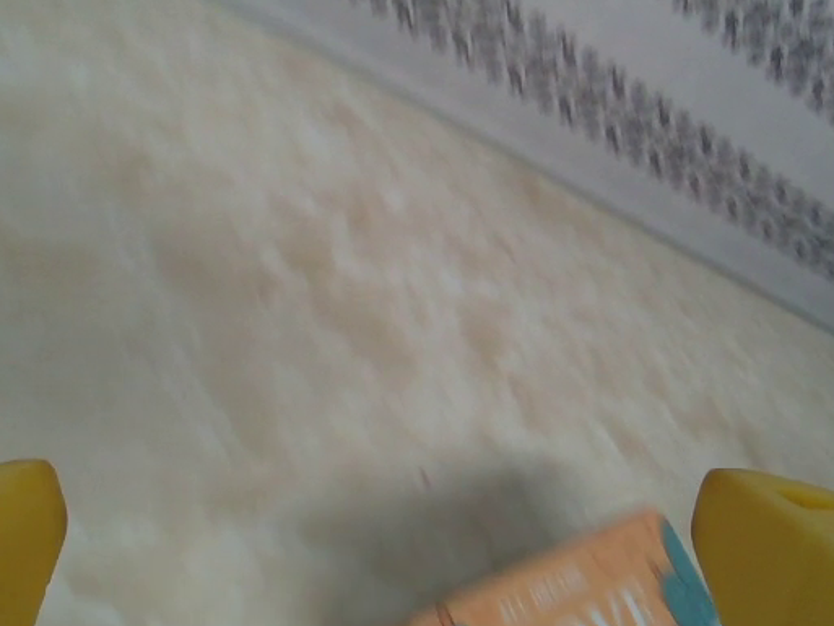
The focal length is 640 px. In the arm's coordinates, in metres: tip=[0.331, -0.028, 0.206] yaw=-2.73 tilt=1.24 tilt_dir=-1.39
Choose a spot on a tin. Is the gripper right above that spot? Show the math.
Tin: at (563, 608)
Going straight down, the gripper lands: below the picture
Offset right in the picture ≈ 0.164 m
Offset up in the picture ≈ 0.026 m
Picture right, in the arm's axes = (cos(yaw), sin(yaw)) = (cos(-2.73), sin(-2.73)) = (-0.916, -0.400)
Picture up, in the arm's axes = (-sin(yaw), cos(yaw)) = (0.400, -0.916)
Move = offset right · picture right + offset up · picture up = 0.164 · (-0.916, -0.400) + 0.026 · (0.400, -0.916) = (-0.140, -0.089) m
New position = tip + move = (0.331, -0.028) + (-0.140, -0.089) = (0.191, -0.117) m
Length of the move = √((-0.140)² + (-0.089)²) = 0.166 m
Lined up (within 0.02 m)? 0.166 ≥ 0.02, so no
